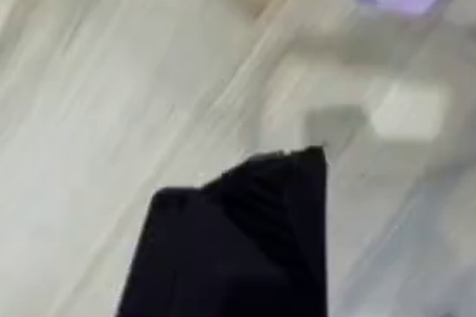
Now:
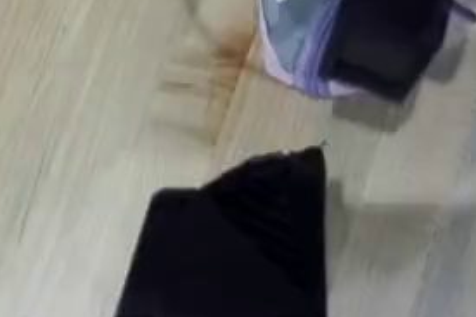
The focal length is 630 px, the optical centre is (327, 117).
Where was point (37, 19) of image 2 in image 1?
out of view
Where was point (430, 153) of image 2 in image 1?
[453, 91]
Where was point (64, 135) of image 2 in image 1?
out of view
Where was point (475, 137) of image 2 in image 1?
out of view
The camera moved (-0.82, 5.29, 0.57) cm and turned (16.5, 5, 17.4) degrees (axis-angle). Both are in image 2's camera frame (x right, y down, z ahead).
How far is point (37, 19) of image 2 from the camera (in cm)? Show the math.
Same point in image 1: out of view, so can't triangulate
Estimated depth ~ 39.8 cm
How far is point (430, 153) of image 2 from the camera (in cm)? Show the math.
Same point in image 1: (453, 91)
Lens distortion: small
With the camera's turn undone = (453, 91) rotated by (-16.5, -5, -17.4) degrees = (413, 243)
Disparity in y = 243 - 153 = 90 px
Pixels from centre = 243 - 117 = 126 px
Depth = (focal length * move down - pixels from centre * move ahead) / disparity = (630 * 5.29 - 126 * 0.57) / 90 = (3332.7 - 71.82) / 90 = 3260.88 / 90 = 36.2 cm
